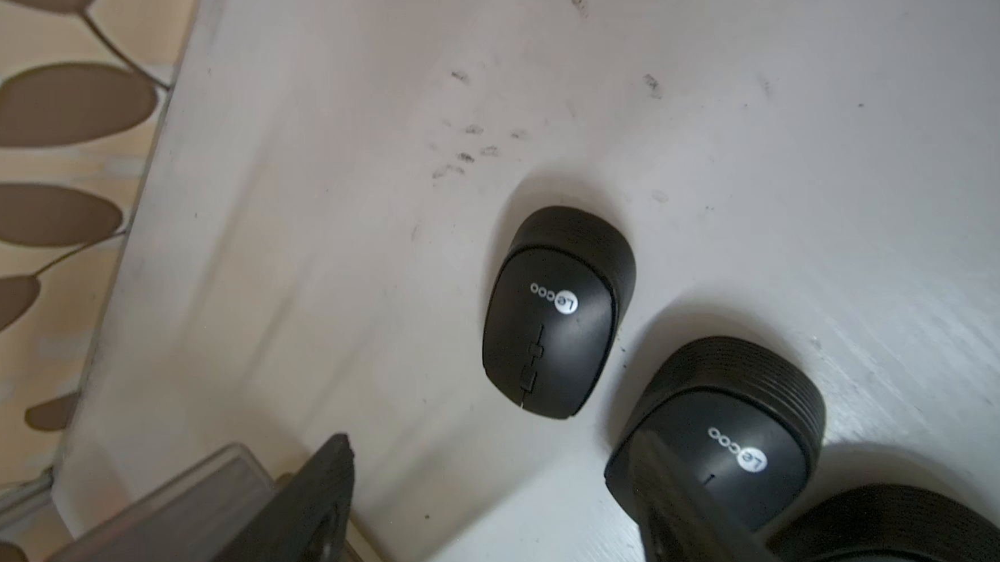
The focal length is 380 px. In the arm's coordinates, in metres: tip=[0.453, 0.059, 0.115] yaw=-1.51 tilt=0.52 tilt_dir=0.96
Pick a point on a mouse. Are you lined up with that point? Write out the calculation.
Mouse: at (558, 314)
Going straight down, the gripper lands at: (558, 342)
Offset right in the image ≈ 0.000 m
Offset up in the image ≈ 0.013 m
Image right, in the arm's axes = (cos(yaw), sin(yaw)) = (cos(-1.51), sin(-1.51)) = (0.061, -0.998)
Image up, in the arm's axes = (-sin(yaw), cos(yaw)) = (0.998, 0.061)
Move = offset right × image right + offset up × image up = 0.000 × (0.061, -0.998) + 0.013 × (0.998, 0.061) = (0.013, 0.001) m
Goal = tip + move = (0.453, 0.059) + (0.013, 0.001) = (0.466, 0.060) m
Length of the move = √(0.013² + 0.001²) = 0.013 m
Lined up (within 0.02 m)? 0.013 < 0.02, so yes
